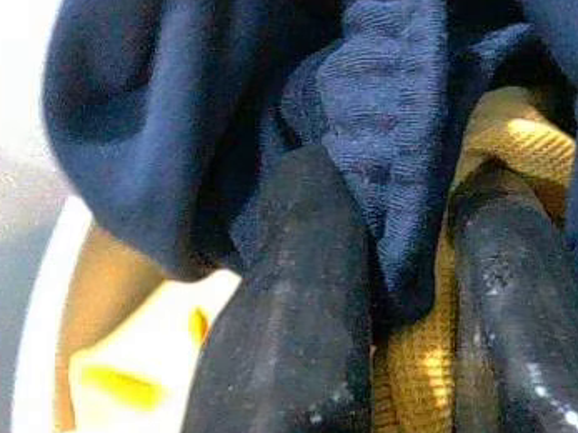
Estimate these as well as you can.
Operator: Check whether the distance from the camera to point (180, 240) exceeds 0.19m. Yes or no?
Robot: no
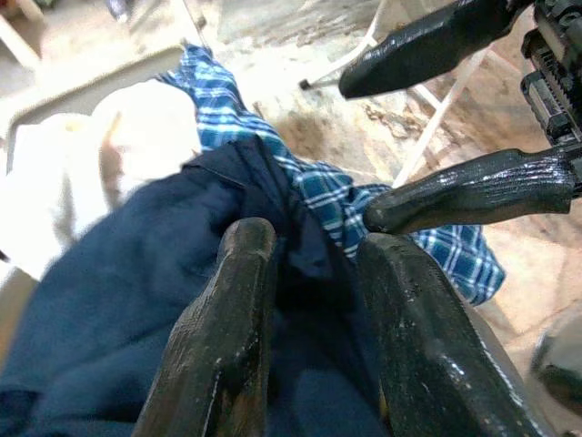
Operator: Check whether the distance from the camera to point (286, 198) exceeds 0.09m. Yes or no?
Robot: yes
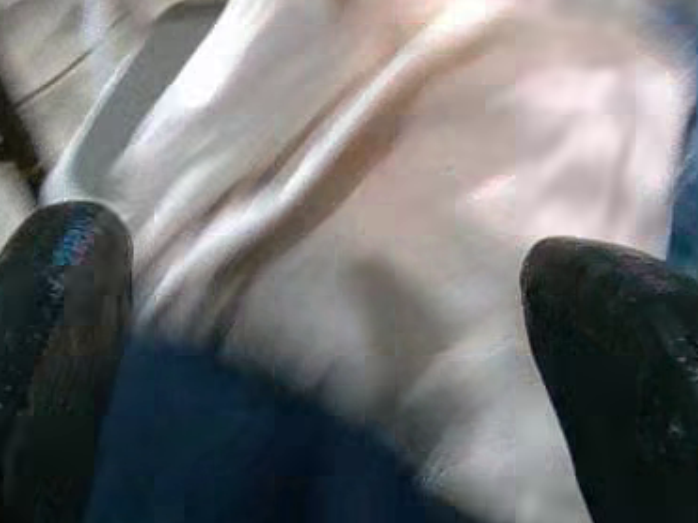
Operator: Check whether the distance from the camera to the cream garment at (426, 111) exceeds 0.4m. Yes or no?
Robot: no
